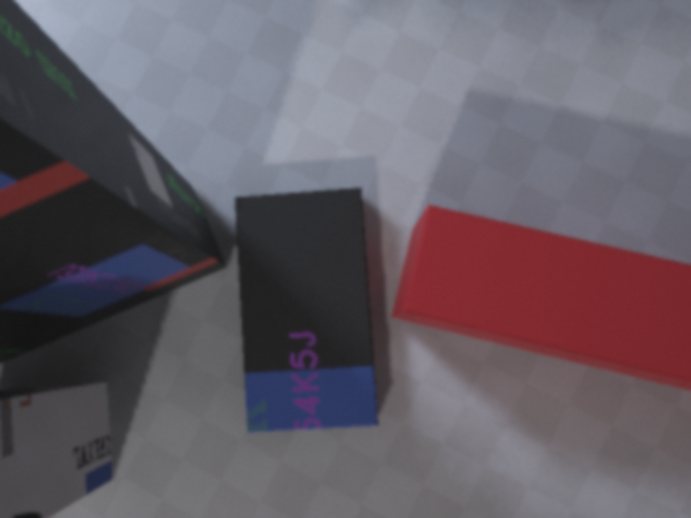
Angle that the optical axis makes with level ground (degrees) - 83 deg
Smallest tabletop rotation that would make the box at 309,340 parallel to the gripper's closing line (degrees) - 85 deg
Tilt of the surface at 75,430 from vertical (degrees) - 0 deg
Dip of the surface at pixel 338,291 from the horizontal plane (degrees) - 0 deg
